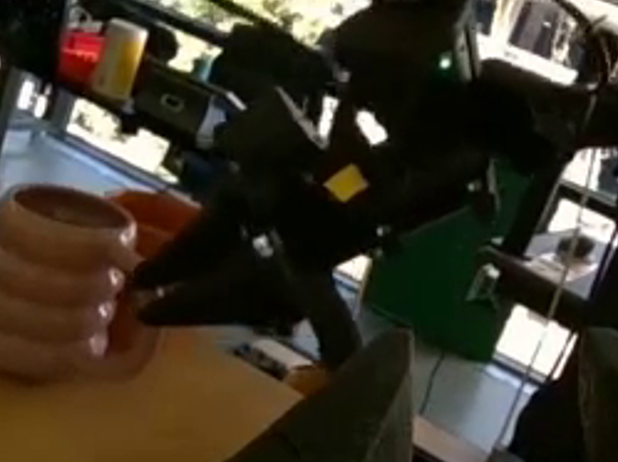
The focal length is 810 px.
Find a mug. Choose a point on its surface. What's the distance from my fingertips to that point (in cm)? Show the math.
Where the fingertips would meet: pixel (493, 361), depth ≈ 11.0 cm
Mug: pixel (50, 326), depth ≈ 50.0 cm
Ahead = object depth - fingertip depth = 50.0 - 11.0 = 39.0 cm
Right of the fingertips ≈ -24.0 cm
Down from the fingertips ≈ 4.7 cm
Straight-line distance = √(ahead² + right² + down²) = √(39.0² + (-24.0)² + 4.7²) = 46.0 cm
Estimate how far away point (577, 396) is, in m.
0.77
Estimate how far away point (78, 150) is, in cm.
442.7
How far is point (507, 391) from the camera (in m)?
3.39
